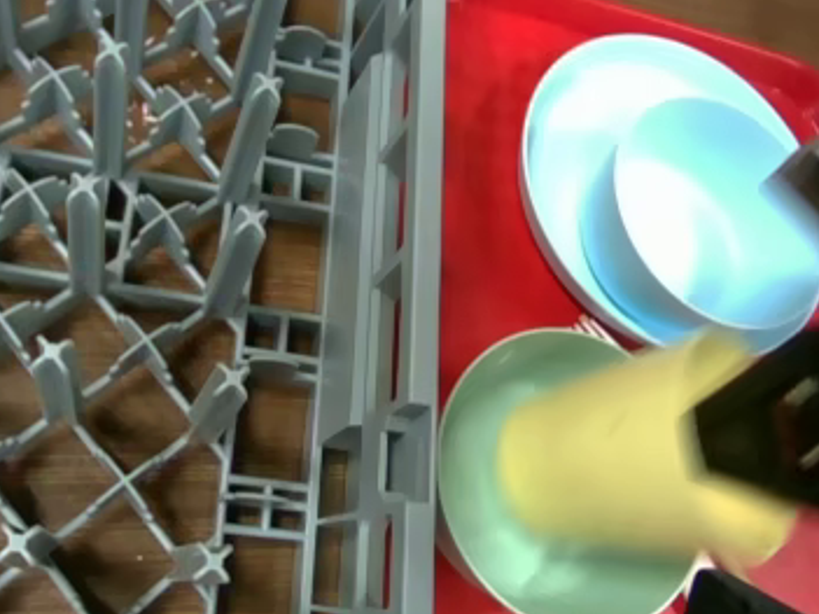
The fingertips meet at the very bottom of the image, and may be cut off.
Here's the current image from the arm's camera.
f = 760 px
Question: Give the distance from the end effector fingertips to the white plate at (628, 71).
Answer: ~40.7 centimetres

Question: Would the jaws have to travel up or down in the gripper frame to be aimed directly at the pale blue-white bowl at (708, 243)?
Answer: down

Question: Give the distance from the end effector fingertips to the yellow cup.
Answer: ~21.9 centimetres

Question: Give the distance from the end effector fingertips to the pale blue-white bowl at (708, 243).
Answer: ~38.4 centimetres

